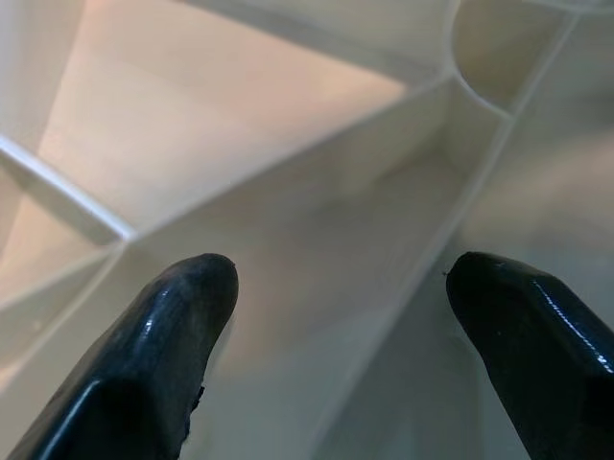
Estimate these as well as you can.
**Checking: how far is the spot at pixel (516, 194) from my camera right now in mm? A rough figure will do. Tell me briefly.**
Approximately 111 millimetres.

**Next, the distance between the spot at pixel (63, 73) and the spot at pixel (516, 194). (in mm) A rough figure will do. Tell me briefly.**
It comes to 189 millimetres.

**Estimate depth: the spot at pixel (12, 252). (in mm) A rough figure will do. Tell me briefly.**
Approximately 129 millimetres.

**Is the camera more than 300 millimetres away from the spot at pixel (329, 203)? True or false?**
False

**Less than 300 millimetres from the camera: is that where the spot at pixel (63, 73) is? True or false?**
True

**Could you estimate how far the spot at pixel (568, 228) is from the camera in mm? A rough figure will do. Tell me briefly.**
109 millimetres from the camera.

